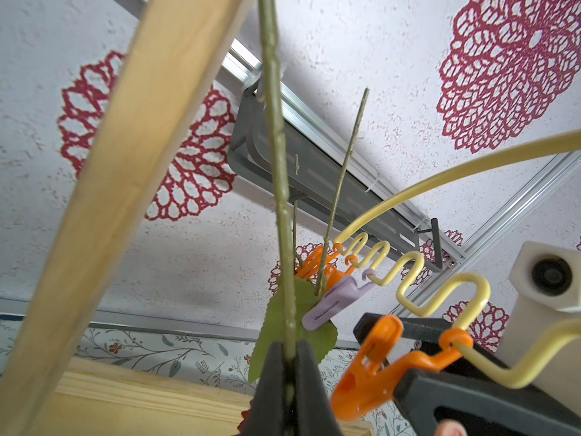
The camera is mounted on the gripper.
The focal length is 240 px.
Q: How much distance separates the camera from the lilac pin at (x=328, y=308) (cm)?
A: 20.2 cm.
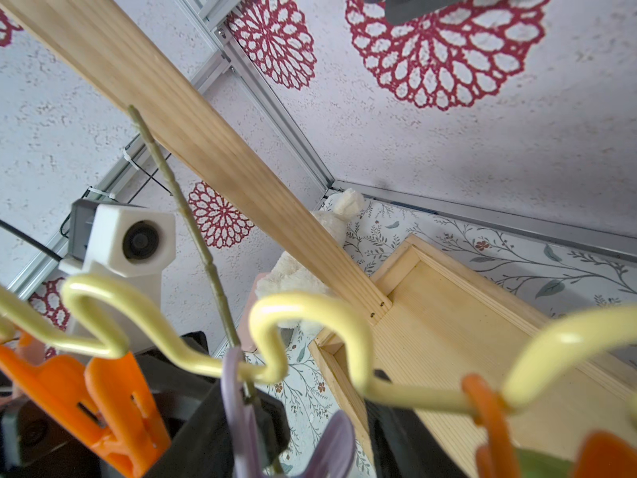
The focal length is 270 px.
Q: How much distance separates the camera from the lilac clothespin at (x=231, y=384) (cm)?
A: 8.2 cm.
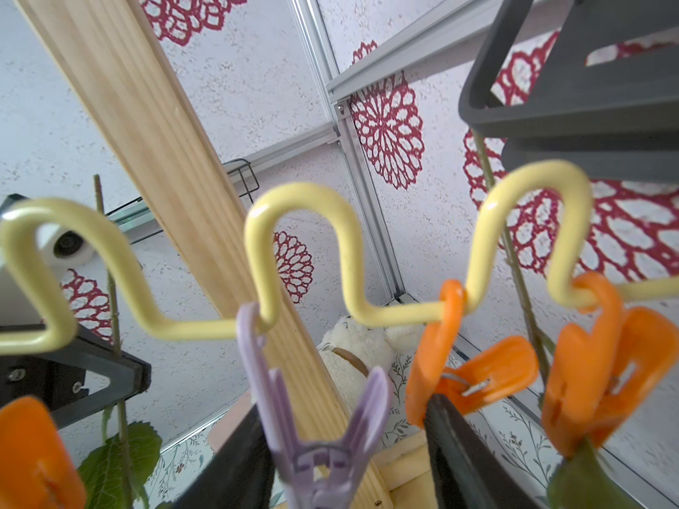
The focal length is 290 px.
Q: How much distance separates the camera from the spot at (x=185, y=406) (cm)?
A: 61.4 cm.
